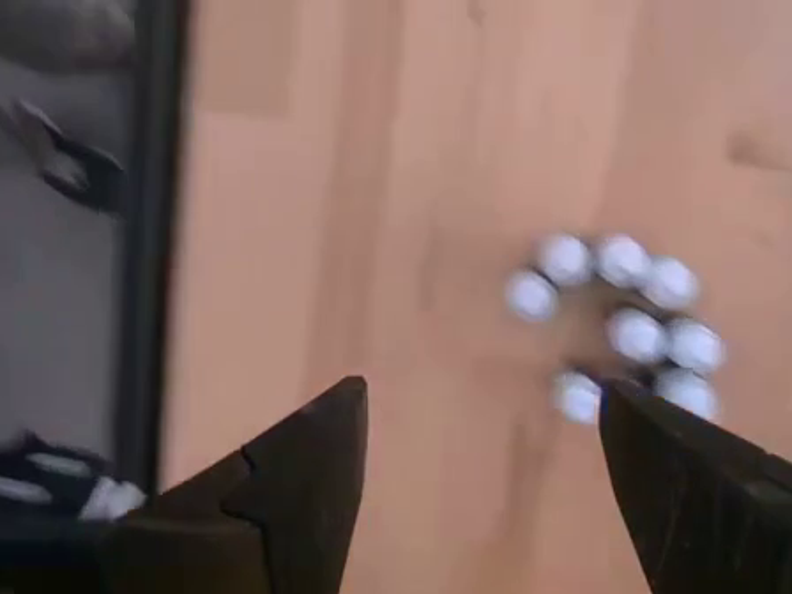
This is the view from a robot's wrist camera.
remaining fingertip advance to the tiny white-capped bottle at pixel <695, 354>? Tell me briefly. Still 9.3 cm.
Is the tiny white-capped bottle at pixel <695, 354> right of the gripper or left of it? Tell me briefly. Hmm, right.
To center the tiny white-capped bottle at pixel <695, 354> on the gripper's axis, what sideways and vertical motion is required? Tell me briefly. The gripper should go 8.2 cm right and 2.8 cm down.
